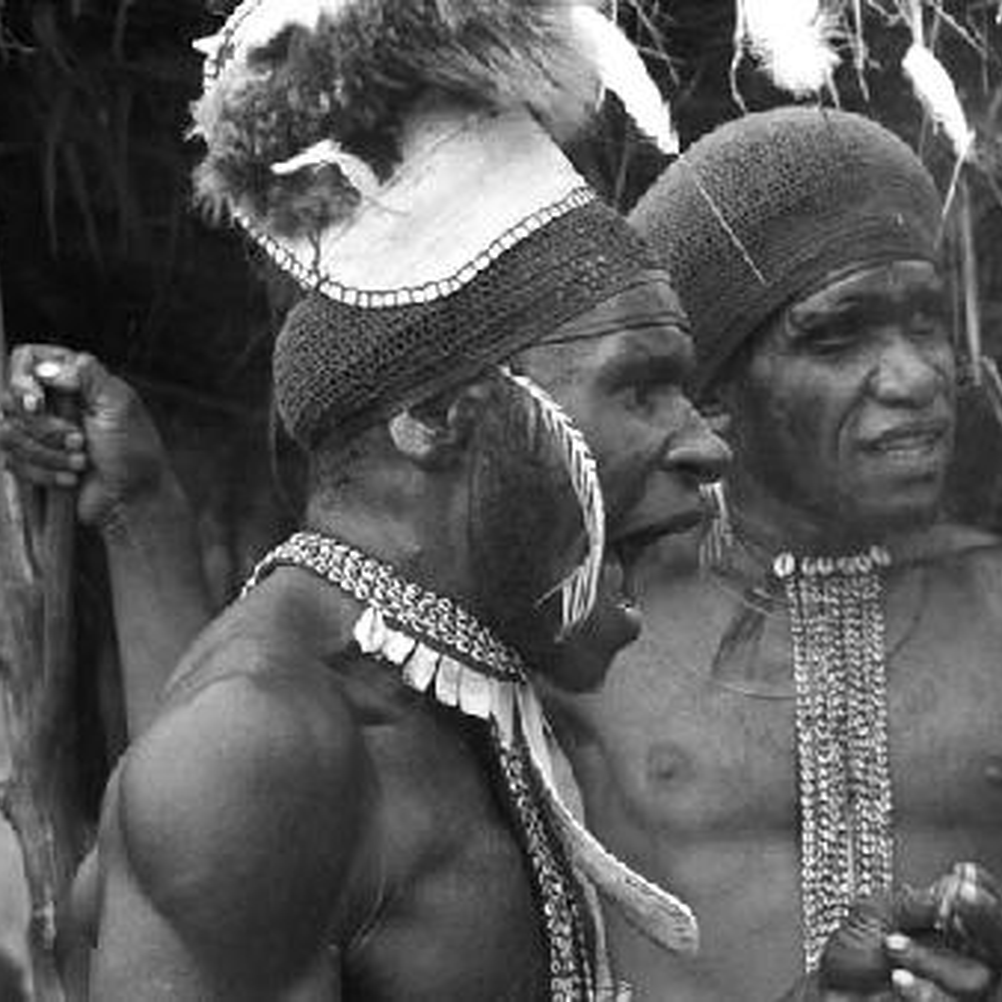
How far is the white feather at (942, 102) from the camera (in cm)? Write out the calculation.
Opposite edges: (907, 48), (974, 150)
Real span ≈ 13.5 cm
Span in the image = sqrt((974 - 907)^2 + (150 - 48)^2) = 122 px
Focal length ≈ 3280 px
Depth = focal length * real span / span in the image = 3280 * 13.5 / 122 = 363.0 cm
